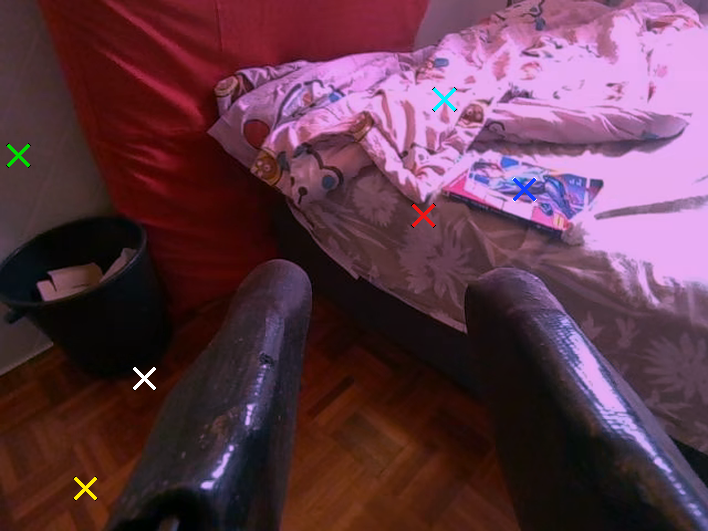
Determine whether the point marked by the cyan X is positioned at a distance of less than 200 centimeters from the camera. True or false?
true
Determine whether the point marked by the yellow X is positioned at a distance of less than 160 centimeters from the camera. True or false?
true
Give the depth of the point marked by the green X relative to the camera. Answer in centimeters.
92.1
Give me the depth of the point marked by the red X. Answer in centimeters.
76.3
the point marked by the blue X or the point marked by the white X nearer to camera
point marked by the blue X
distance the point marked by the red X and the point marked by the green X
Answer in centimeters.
83.6
